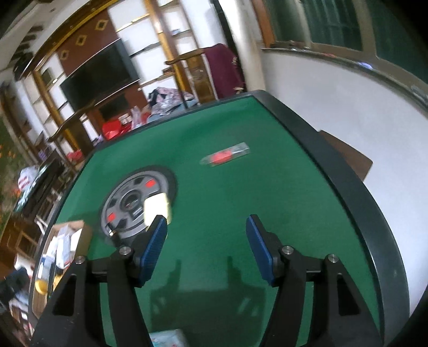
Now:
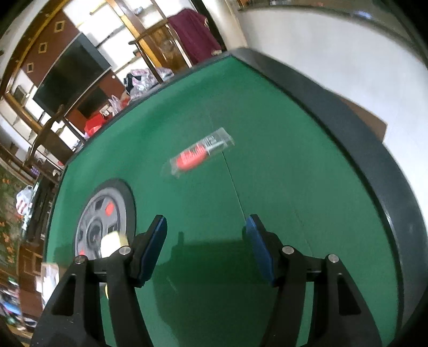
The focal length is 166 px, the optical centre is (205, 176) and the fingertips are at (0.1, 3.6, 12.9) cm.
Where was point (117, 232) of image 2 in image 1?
[164, 194]
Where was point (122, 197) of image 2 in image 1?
[165, 177]
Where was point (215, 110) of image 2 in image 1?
[235, 136]
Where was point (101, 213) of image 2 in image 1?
[141, 187]
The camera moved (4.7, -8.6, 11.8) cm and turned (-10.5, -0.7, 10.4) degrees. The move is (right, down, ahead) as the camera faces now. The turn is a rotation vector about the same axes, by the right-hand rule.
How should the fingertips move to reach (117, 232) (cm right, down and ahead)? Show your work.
In image 1: (164, 194)
Lens distortion: too large to triangulate
Depth by eye ≈ 19.1 cm
Right of the camera ≈ -12.0 cm
Down from the camera ≈ 7.6 cm
Offset = (right, down, depth) - fingertips = (-12.0, 7.6, 19.1) - (0.1, 3.6, 12.9) = (-12.1, 4.0, 6.2) cm
Between the fingers? no
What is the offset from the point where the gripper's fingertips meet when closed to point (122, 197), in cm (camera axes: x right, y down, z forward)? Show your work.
In image 1: (165, 177)
Lens distortion: too large to triangulate
Depth by eye ≈ 25.6 cm
Right of the camera ≈ -14.1 cm
Down from the camera ≈ 3.6 cm
Offset = (right, down, depth) - fingertips = (-14.1, 3.6, 25.6) - (0.1, 3.6, 12.9) = (-14.2, 0.0, 12.7) cm
Between the fingers? no
